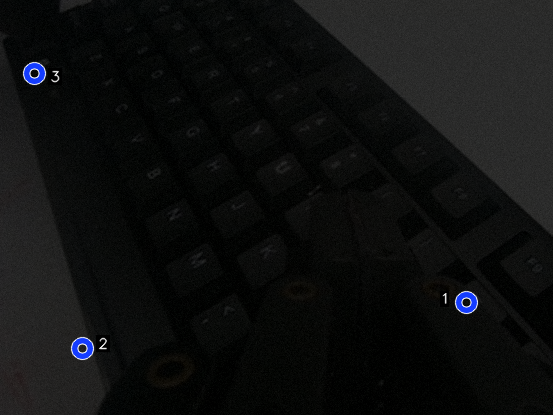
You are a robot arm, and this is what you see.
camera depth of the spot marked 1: 2.5 inches
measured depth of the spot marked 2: 5.3 inches
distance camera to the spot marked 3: 7.2 inches
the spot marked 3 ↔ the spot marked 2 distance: 4.8 inches
